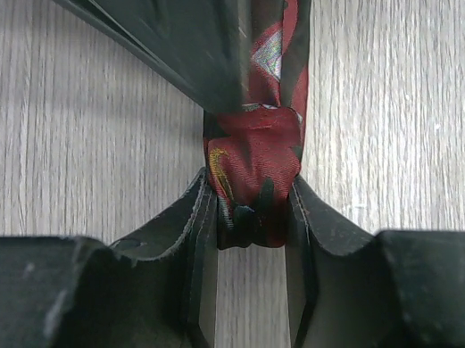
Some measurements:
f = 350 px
I want to know the distance between the gripper fingertips and the fabric at column 253, row 145. (in meters) My estimate: 0.036 metres.
